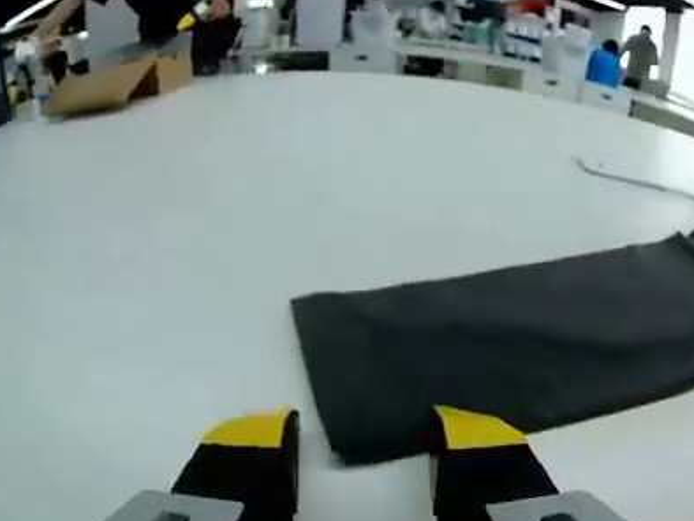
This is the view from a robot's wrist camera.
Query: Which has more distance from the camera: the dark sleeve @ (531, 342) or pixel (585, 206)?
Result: Pixel (585, 206)
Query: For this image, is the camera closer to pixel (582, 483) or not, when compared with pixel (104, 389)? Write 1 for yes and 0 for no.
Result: 1
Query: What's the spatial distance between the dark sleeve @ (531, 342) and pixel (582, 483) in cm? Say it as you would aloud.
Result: Seven centimetres
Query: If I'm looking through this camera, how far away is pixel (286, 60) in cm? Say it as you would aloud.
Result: Two hundred nineteen centimetres
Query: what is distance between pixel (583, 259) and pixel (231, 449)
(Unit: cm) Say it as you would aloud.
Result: Twenty-three centimetres
